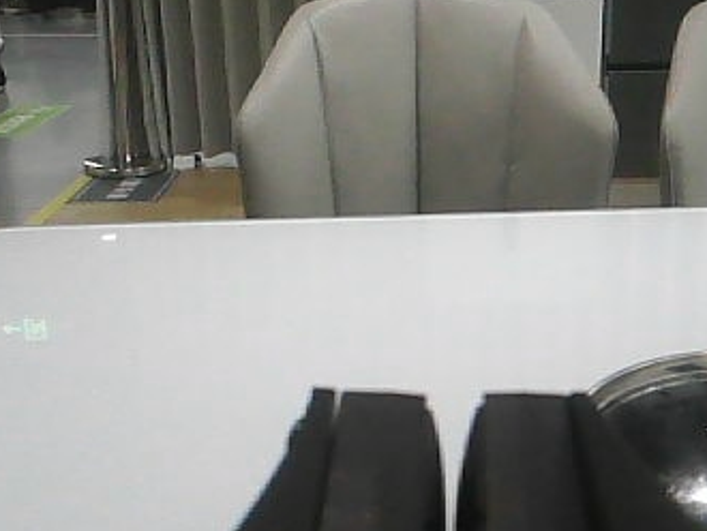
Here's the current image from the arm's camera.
Operator: Distance of point <705, 90> from the lens in centimeters?
Robot: 130.5
Operator: Does point <388, 208> appear deeper in the image than point <348, 350>? Answer yes or no.
Robot: yes
Operator: Distance between point <701, 97> and point <525, 294> please
Give it in centimeters.
Robot: 67.3
Operator: How far back from the lens is point <525, 294> in centimeters?
Robot: 75.5
